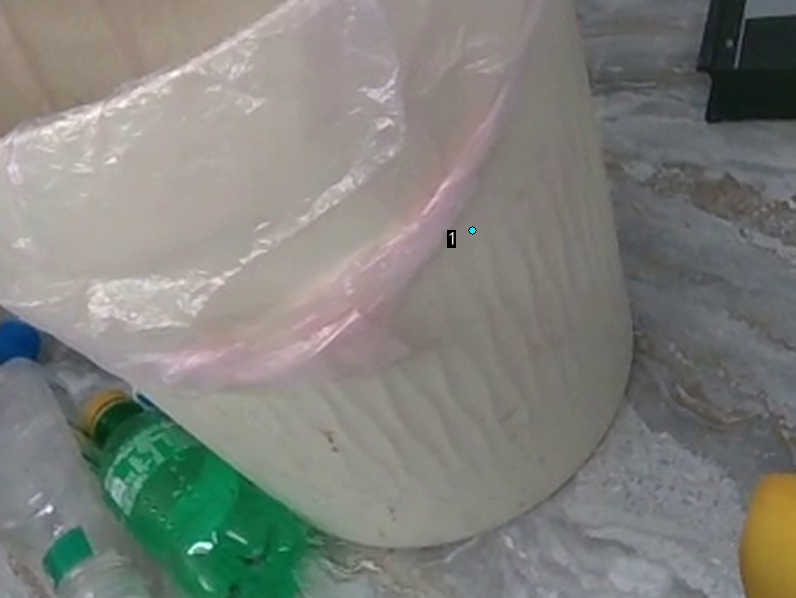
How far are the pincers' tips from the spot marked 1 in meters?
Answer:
approx. 0.197 m
